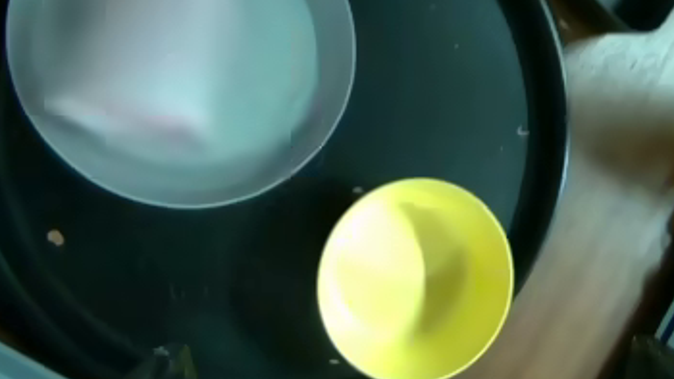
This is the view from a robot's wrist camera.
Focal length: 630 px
The surface at <424, 85> is at a depth of 41cm.
The z-distance from the camera to the pale blue-grey round plate at <311, 0> is 39cm.
From the lens, the surface at <251, 174> is about 38cm away.
The photo places the surface at <131, 154> at a depth of 37cm.
The depth of the surface at <332, 283> is 38cm.
In this image, the depth of the surface at <14, 37> is roughly 35cm.
The camera sees the surface at <434, 174> at a depth of 41cm.
The distance separating the surface at <434, 174> and the pale blue-grey round plate at <311, 0> is roughly 14cm.
